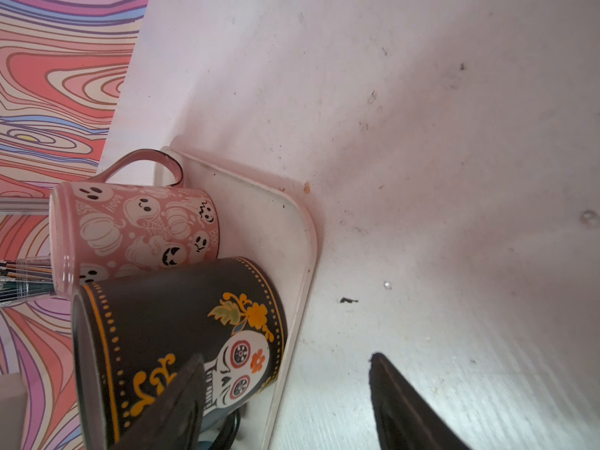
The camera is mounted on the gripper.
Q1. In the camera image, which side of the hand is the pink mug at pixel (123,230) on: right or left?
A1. Left.

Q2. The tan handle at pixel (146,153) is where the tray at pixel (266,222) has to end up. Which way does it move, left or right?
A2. Left.

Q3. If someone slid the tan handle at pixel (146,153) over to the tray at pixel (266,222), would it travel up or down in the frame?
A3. Down.

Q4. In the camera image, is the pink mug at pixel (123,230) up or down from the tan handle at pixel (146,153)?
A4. Down.

